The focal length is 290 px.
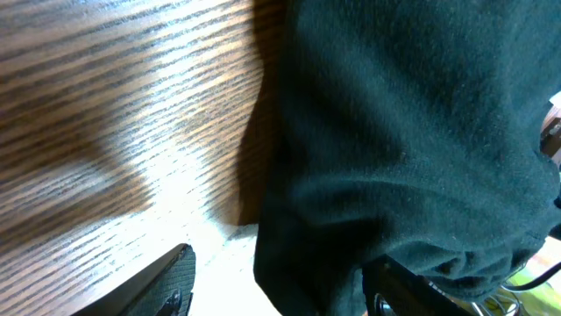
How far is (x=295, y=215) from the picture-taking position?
118 millimetres

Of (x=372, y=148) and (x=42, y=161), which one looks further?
(x=372, y=148)

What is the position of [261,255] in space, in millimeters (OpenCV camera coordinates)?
(-9, 43, 126)

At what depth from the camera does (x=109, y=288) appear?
108 mm

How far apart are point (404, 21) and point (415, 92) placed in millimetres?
26

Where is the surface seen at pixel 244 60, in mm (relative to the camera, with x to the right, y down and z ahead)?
(-14, -37, 106)

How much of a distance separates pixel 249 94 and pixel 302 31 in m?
0.031

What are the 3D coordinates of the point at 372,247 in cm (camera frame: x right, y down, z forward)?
(3.4, 3.3, 10.5)

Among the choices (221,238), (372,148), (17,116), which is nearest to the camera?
(17,116)

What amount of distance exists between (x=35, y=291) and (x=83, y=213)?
1.19 inches

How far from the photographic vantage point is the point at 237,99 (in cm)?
11.1

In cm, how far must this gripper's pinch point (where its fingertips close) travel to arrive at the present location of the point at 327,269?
2.7

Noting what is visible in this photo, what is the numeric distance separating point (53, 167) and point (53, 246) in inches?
1.08

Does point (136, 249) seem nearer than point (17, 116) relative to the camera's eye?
No

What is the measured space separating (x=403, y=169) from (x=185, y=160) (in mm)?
82

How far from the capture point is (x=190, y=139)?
0.346ft

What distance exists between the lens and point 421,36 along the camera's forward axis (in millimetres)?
99

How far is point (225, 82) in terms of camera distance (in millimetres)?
105

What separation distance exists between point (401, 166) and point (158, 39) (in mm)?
93

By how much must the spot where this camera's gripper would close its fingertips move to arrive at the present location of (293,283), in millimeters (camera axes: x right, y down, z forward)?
(6, 19, 26)

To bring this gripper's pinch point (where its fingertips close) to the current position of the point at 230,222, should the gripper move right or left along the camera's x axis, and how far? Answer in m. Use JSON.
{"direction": "left", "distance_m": 0.023}

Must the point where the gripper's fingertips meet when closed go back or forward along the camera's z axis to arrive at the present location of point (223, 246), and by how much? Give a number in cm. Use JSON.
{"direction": "forward", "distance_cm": 3.7}

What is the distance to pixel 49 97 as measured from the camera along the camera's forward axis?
7.8 centimetres

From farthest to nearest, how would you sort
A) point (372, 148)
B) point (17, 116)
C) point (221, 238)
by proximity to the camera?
1. point (221, 238)
2. point (372, 148)
3. point (17, 116)

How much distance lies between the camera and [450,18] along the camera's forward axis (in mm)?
97

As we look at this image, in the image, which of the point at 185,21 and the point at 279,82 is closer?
the point at 185,21

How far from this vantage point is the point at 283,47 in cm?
10.6
